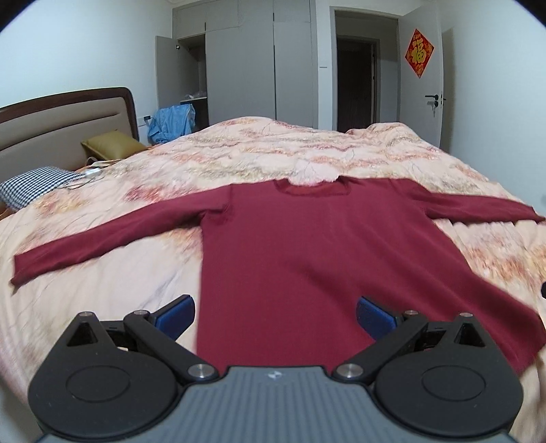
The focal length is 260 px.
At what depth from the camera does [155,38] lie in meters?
2.044

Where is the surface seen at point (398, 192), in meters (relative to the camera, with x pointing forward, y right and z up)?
(0.497, 0.261, 0.095)

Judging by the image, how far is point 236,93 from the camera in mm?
2678

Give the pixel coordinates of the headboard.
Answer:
(61, 126)

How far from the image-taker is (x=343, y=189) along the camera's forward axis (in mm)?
558

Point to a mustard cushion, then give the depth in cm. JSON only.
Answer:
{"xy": [113, 144], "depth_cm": 142.1}

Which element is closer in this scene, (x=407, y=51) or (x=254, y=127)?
(x=254, y=127)

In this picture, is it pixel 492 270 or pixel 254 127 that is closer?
pixel 492 270

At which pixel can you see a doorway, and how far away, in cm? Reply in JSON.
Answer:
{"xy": [355, 85], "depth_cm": 380.7}

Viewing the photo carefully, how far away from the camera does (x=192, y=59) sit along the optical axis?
2.887 m

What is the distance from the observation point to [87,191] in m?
0.601

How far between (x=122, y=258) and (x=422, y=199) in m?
0.563

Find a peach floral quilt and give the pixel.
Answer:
(341, 152)

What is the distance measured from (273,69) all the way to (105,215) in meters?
2.789

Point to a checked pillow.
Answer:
[34, 186]

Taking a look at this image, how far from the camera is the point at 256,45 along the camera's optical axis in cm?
235.9

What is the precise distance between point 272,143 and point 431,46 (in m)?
2.090

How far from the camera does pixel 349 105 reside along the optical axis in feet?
13.106

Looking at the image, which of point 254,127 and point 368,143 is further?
point 254,127

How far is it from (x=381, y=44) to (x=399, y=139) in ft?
11.639

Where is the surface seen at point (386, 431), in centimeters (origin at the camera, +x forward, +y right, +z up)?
(3.9, 2.4, -4.2)

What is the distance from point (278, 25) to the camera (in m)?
2.200
